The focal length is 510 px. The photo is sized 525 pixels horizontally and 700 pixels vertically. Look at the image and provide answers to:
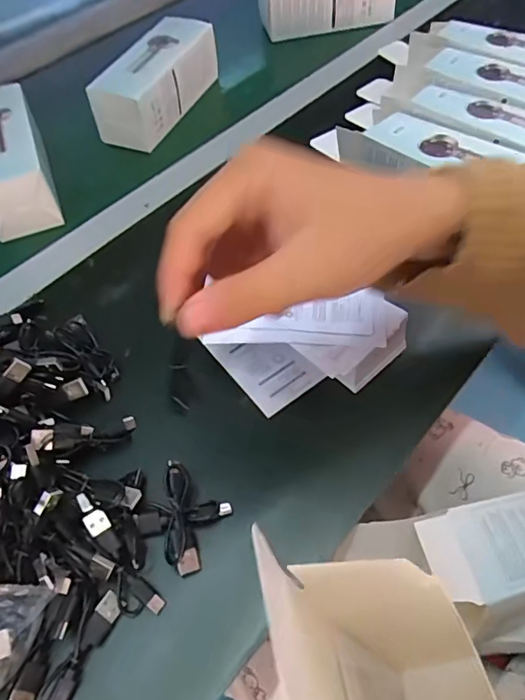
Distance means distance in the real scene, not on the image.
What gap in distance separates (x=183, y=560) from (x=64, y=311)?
216 mm

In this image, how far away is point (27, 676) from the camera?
0.846ft

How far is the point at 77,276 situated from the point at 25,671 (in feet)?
0.92

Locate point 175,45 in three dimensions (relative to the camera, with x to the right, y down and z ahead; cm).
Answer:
(-9.0, -31.6, 52.7)

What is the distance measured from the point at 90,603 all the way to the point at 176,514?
0.212 feet

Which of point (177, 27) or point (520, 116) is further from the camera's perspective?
point (177, 27)

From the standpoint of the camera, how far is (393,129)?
0.42 m

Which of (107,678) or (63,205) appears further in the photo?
(63,205)

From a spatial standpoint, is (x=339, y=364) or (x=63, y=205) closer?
(x=339, y=364)

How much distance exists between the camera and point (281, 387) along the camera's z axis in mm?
359

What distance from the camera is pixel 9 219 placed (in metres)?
0.45

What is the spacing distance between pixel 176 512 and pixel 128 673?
0.269 ft

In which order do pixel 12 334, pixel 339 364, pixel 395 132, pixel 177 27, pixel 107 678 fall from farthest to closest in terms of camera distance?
pixel 177 27 → pixel 395 132 → pixel 12 334 → pixel 339 364 → pixel 107 678

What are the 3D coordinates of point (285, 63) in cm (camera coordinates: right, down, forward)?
(2.8, -35.9, 63.5)

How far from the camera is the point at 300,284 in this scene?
20.3 centimetres

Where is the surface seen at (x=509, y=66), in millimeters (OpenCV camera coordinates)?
(228, -262, 469)

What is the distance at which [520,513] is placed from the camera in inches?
13.50

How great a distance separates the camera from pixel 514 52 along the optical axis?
482 mm

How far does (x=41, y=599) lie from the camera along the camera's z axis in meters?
0.27

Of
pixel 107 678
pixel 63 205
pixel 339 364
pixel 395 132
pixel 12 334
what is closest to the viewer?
pixel 107 678

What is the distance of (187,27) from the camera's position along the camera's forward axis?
21.43 inches

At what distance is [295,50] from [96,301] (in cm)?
44.5

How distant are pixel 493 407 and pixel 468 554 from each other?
0.97 meters
